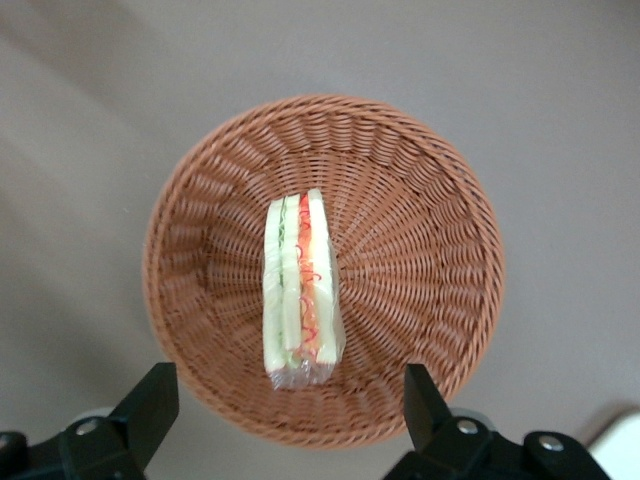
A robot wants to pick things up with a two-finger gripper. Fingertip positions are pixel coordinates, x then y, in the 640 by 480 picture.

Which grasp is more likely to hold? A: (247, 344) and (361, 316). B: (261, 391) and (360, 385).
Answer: A

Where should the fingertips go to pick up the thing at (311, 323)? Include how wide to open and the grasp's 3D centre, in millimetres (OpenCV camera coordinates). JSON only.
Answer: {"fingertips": [[251, 309], [351, 298]], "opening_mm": 72, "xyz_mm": [-15, 42, 276]}

